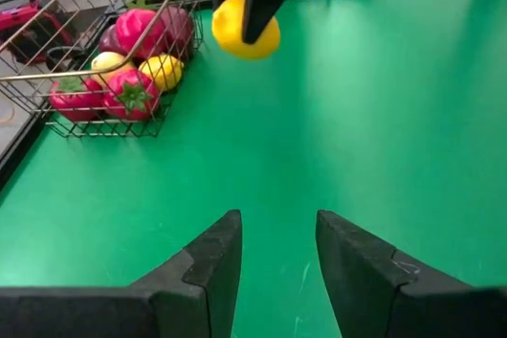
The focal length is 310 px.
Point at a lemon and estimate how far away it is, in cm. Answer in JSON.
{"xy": [165, 78], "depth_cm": 42.9}
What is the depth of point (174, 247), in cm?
31.3
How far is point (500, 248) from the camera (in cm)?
24.9
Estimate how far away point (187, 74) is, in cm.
49.4
